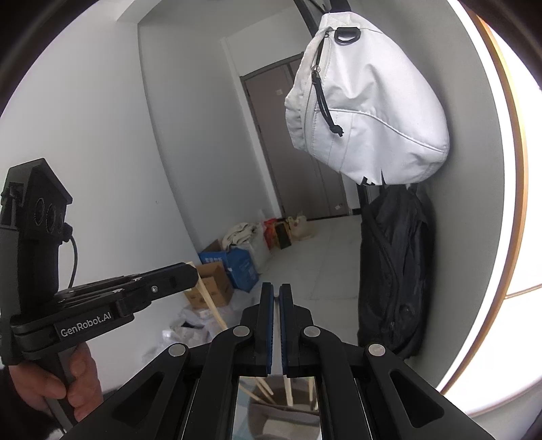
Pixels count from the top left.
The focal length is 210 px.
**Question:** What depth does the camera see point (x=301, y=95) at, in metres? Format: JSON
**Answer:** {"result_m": 0.195}

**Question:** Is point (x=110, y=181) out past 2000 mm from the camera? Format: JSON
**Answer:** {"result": false}

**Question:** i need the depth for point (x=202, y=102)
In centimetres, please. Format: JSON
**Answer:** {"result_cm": 155.4}

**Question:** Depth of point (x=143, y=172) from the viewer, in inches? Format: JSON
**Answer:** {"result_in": 41.1}

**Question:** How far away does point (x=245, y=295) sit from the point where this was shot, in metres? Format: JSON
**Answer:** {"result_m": 1.340}

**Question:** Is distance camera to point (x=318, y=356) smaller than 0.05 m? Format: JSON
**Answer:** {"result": false}

